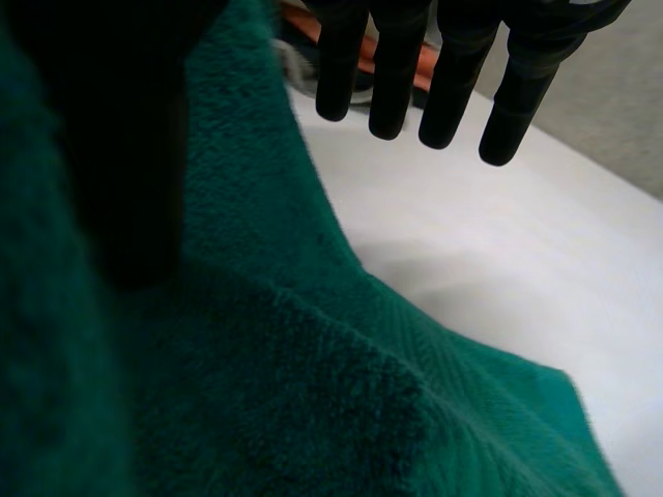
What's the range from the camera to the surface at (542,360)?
The camera sees the surface at (542,360) at a depth of 0.201 m.
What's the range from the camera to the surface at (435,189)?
The camera sees the surface at (435,189) at a depth of 0.319 m.
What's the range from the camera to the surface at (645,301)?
The camera sees the surface at (645,301) at a depth of 0.278 m.
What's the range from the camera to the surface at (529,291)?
The camera sees the surface at (529,291) at a depth of 0.247 m.
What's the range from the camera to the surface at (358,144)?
The camera sees the surface at (358,144) at a depth of 0.346 m.
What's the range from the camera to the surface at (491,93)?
The camera sees the surface at (491,93) at a depth of 0.658 m.
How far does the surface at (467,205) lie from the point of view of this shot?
The estimated depth of the surface at (467,205) from the camera is 0.313 m.
